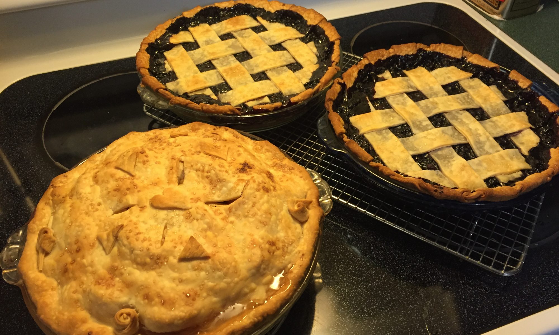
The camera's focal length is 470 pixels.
Give the depth of the pastry leaf decoration @ [170, 200] relative to the camera. Give it in cm.

39.0 cm

camera distance: the stove burner @ [399, 36] less than the clear glass pie dish @ [233, 119]? Write 1 for yes and 0 for no.

0

Quick one: the metal cooling rack grid or the surface at [485, 42], which is farther out from the camera?

the surface at [485, 42]

From the camera, how far is the surface at [20, 183]? Give it in cm.

52.1 cm

Are the camera and the surface at [506, 148] separated by more than 93 cm? Write 1 for yes and 0 for no.

0

At what distance from the camera does the surface at [386, 282] appear? Give it in cm.

45.4 cm

